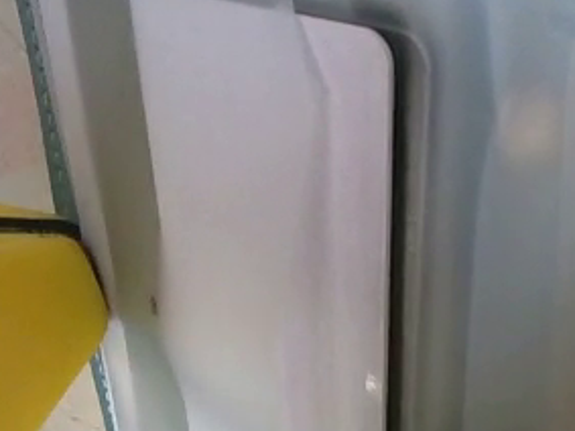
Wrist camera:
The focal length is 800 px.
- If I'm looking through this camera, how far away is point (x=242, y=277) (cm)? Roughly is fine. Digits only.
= 9
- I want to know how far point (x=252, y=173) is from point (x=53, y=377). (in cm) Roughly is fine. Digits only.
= 4
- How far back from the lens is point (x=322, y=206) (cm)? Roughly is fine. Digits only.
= 8
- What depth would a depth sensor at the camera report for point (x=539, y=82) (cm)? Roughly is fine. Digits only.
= 6
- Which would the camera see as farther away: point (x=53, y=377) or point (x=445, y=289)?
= point (x=53, y=377)
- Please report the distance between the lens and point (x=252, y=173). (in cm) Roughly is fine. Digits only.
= 9
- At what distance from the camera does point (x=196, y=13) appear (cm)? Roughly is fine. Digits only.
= 9
